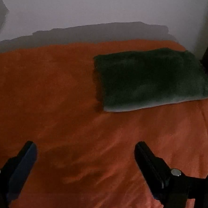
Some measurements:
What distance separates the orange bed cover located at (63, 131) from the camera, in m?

0.474 m

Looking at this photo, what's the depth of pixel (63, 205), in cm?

34.4 cm

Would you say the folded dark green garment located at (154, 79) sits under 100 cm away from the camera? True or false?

true

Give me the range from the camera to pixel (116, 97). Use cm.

51.3 cm

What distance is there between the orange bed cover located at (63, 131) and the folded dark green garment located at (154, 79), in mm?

400 mm

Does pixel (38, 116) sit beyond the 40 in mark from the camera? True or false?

false

